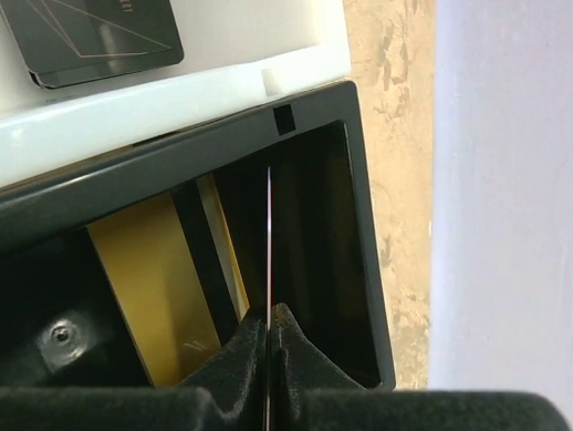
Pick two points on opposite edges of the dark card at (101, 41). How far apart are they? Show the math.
Actual span ≈ 5.4 cm
Opposite edges: (16, 41), (180, 41)
Span in the image = 180 − 16 = 164 px
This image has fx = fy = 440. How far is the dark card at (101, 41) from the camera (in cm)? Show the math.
Depth = focal length × actual span / span in the image = 440 × 5.4 / 164 = 14.5 cm
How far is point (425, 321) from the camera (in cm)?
36.6
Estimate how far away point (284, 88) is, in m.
0.112
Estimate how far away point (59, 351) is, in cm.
15.1
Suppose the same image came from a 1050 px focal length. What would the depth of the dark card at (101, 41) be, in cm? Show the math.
Depth = focal length × actual span / span in the image = 1050 × 5.4 / 164 = 34.6 cm
